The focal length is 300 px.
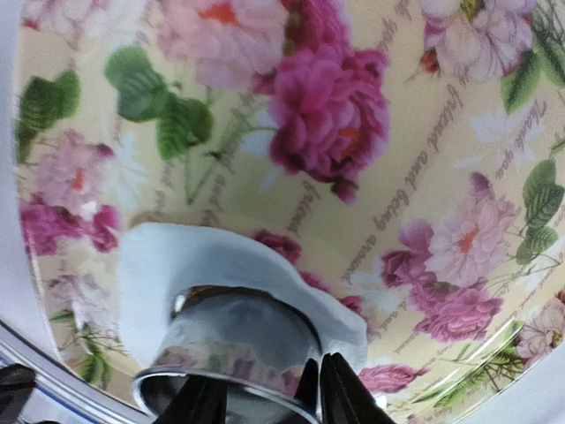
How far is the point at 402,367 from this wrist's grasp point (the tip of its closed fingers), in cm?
5.4

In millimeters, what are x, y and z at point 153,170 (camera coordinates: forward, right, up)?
(80, -34, 11)

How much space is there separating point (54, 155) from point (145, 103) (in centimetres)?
4.1

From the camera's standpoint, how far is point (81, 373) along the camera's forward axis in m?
0.136

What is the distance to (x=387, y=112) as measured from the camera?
0.064 metres

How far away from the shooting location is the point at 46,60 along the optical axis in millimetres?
62

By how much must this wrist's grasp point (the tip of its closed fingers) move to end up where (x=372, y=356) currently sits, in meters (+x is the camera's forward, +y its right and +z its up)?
(0.011, 0.035, -0.005)

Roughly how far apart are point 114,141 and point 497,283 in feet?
0.426

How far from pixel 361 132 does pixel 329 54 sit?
2.0cm

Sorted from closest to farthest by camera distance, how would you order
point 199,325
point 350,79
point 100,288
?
point 350,79
point 199,325
point 100,288

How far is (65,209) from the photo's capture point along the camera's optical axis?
0.307ft

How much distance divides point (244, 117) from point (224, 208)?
0.083 feet

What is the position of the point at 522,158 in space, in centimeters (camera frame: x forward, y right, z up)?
(6.3, 6.7, 1.4)

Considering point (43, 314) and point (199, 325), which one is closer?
point (199, 325)

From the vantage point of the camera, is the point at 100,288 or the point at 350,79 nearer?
the point at 350,79

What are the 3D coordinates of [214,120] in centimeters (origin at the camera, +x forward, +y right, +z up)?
(7.1, -1.5, 2.2)

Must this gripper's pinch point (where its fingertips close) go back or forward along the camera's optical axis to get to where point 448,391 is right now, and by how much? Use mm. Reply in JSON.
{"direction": "forward", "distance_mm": 24}

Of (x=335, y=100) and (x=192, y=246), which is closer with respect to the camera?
(x=335, y=100)

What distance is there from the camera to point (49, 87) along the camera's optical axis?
0.068 metres

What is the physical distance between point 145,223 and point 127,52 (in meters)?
0.051

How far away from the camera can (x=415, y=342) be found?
9.9 centimetres

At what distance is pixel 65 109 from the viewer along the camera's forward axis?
0.075 m

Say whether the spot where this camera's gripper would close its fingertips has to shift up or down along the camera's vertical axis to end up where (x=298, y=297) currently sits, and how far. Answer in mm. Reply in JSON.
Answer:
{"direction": "up", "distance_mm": 25}

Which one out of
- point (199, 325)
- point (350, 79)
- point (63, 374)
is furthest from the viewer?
point (63, 374)

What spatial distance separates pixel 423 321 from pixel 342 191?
0.058m

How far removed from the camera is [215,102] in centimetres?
6.9

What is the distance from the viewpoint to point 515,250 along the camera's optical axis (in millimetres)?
76
